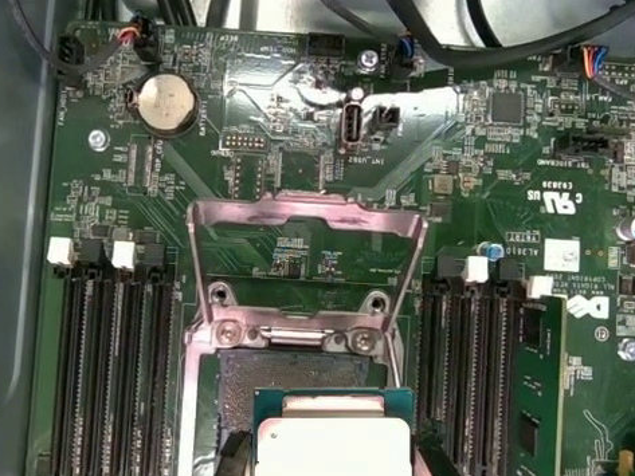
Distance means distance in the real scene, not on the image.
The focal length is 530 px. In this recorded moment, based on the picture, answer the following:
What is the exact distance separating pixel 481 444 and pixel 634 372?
0.063 metres

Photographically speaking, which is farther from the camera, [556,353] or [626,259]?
[626,259]

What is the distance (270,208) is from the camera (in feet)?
0.621

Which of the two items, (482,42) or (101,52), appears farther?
(482,42)

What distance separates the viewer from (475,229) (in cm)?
19.4

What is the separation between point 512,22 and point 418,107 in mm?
58

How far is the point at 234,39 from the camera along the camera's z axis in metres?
0.192

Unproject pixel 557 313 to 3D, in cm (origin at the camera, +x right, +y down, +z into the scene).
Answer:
(7.3, 2.3, 16.2)

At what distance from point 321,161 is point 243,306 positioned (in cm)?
5.8

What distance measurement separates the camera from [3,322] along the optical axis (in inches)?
6.49

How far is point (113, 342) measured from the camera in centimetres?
18.2

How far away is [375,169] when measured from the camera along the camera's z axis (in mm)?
193

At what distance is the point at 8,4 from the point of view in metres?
0.154

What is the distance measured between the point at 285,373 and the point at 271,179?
2.70 inches

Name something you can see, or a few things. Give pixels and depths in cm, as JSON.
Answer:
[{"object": "cpu", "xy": [332, 472], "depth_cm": 14.5}, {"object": "dark open socket", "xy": [301, 369], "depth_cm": 18.5}, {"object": "memory stick", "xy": [534, 400], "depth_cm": 17.2}]

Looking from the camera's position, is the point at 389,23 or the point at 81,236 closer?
the point at 81,236

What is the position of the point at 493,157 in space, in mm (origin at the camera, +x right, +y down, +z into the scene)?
(64, -30, 196)

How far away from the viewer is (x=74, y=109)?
0.613ft
